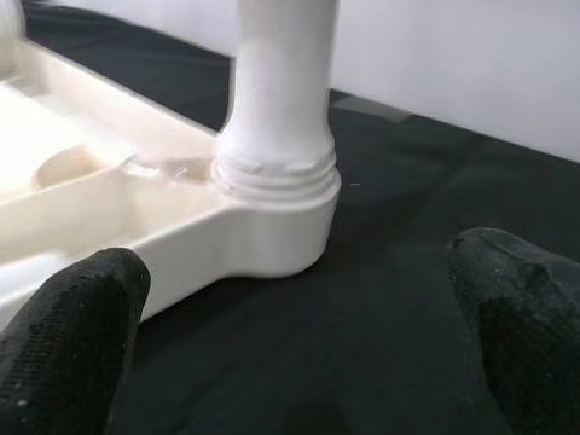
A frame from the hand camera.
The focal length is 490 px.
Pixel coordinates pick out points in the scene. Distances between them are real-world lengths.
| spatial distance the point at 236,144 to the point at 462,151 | 0.239m |
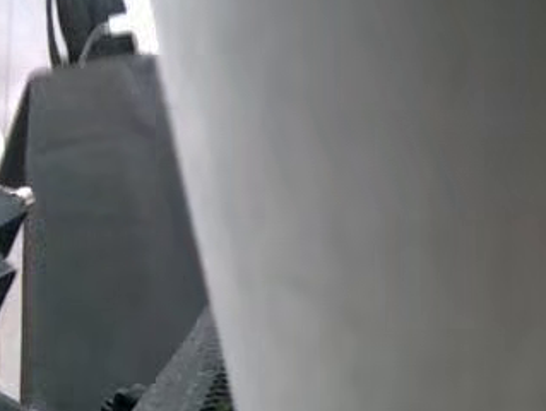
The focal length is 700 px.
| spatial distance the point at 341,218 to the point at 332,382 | 0.015m |
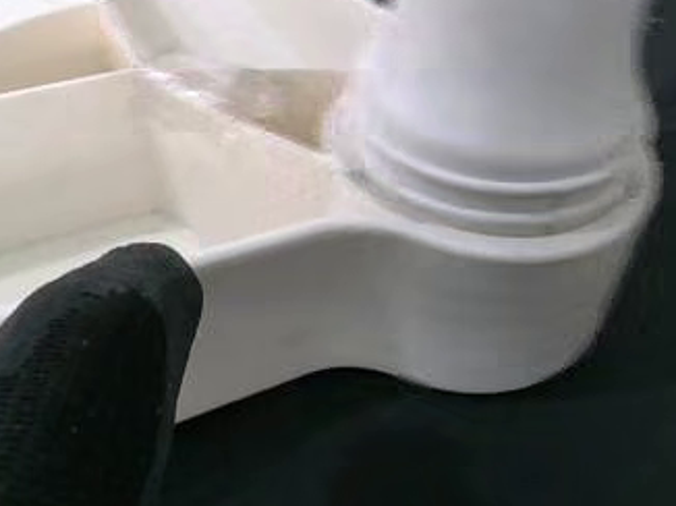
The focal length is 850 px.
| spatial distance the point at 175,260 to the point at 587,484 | 0.077m |
